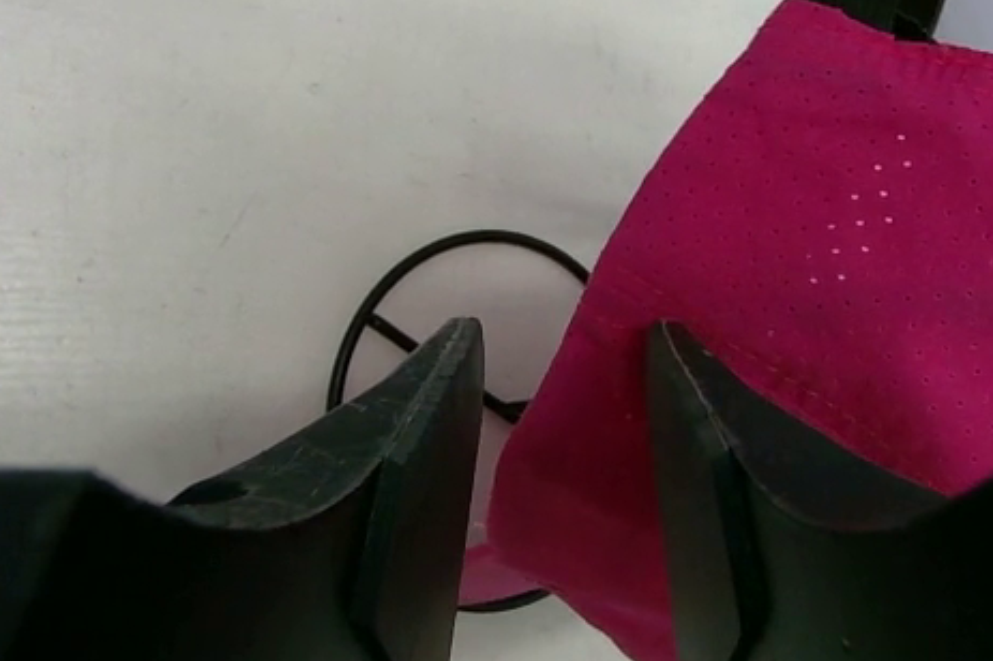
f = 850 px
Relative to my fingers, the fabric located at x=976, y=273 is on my right.
